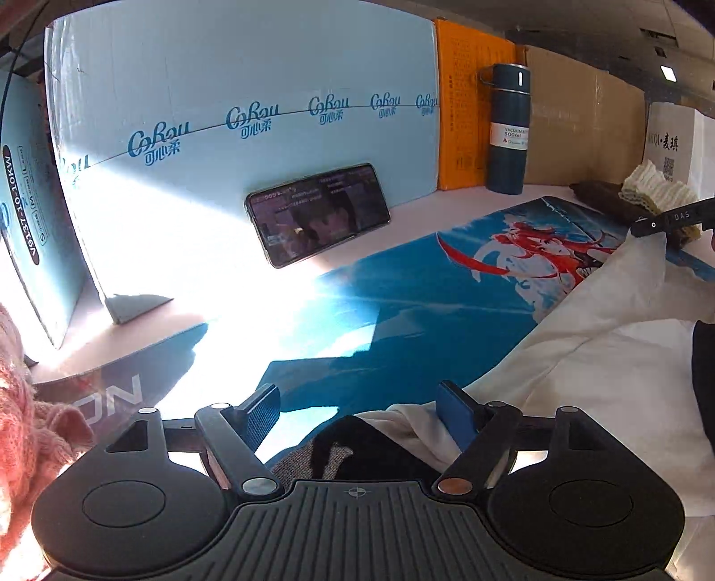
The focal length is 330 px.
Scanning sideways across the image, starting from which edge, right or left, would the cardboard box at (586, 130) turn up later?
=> left
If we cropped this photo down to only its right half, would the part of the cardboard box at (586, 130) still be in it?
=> yes
